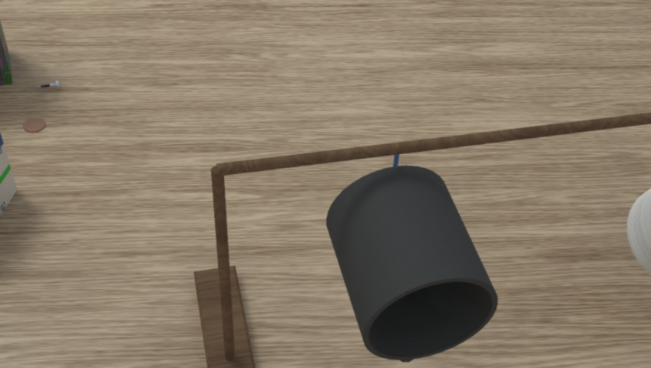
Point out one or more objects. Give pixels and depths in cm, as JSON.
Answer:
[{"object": "mug", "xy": [404, 255], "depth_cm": 40.3}]

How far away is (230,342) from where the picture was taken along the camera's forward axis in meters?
0.51

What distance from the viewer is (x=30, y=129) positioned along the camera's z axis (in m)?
0.70

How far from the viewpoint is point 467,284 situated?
0.45 m

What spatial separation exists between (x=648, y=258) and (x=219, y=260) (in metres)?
0.29

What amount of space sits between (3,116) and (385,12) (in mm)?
407

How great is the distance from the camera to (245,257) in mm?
603

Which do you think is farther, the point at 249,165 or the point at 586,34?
the point at 586,34

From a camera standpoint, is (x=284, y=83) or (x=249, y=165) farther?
(x=284, y=83)

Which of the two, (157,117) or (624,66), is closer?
(157,117)

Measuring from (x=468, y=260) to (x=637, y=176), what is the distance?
1.136ft

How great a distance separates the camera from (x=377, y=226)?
1.375 ft

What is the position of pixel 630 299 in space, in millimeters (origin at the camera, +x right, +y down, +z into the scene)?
(222, 84, 587)

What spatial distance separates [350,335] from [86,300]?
0.19 m

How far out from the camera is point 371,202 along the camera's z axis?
0.43m

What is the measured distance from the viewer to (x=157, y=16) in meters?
0.85

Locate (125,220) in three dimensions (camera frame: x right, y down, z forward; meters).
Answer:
(-0.155, 0.028, 0.627)

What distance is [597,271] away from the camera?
0.61 m
